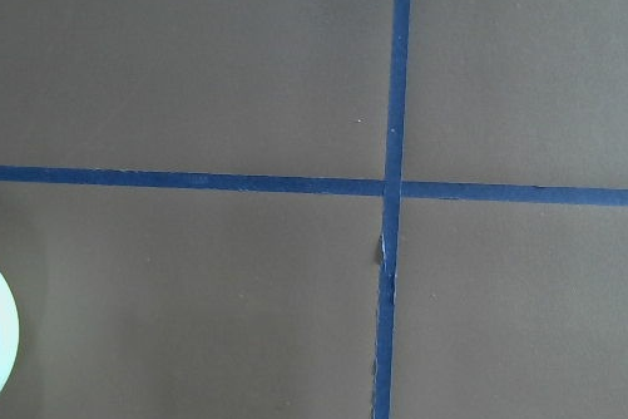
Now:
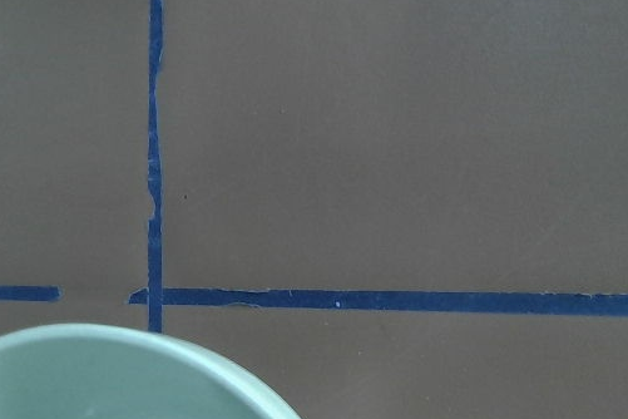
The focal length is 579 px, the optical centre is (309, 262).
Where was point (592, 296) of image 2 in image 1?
[126, 172]
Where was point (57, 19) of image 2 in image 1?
out of view
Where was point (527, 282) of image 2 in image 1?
[84, 161]
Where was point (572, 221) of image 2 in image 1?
[117, 119]
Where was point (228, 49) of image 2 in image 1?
out of view
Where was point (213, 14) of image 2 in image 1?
out of view
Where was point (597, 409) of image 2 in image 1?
[124, 252]
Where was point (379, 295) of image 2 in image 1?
out of view
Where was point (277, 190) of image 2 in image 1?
out of view
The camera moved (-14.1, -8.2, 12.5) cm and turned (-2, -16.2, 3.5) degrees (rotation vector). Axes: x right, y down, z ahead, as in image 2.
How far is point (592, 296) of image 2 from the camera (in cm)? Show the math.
Same point in image 1: (126, 172)
Lens distortion: small
Corrected for the turn = (126, 172) rotated by (2, 16.2, -3.5) degrees = (289, 162)
Shift in x = 289 − 592 = -303 px
Pixels from centre = 289 − 309 = -20 px
Depth = (focal length × move right − pixels from centre × move ahead) ÷ shift = (579 × (-14.1) − (-20) × 12.5) ÷ (-303) = (-8163.9 − (-250)) ÷ (-303) = -7913.9 ÷ (-303) = 26.1 cm
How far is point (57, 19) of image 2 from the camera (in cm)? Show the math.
Same point in image 1: out of view, so can't triangulate
Estimated depth ≈ 37.1 cm
